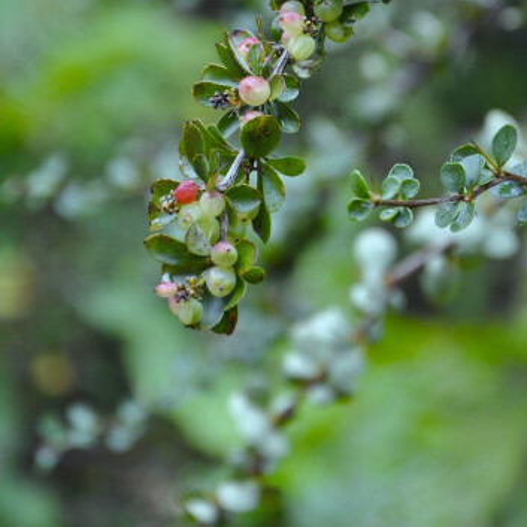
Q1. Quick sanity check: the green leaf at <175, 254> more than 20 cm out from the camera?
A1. Yes

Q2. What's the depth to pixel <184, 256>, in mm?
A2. Roughly 279 mm from the viewpoint.

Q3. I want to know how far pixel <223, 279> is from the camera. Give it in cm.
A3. Looks like 27.4 cm.

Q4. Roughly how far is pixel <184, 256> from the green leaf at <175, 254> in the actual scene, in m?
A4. Estimated: 0.002 m.

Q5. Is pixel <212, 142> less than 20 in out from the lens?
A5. Yes

